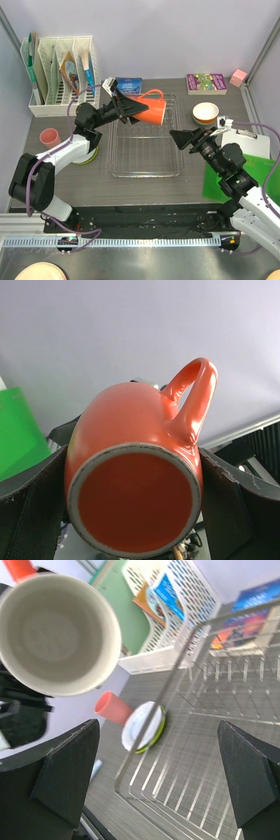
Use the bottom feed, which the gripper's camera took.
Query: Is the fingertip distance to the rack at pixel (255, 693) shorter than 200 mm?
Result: no
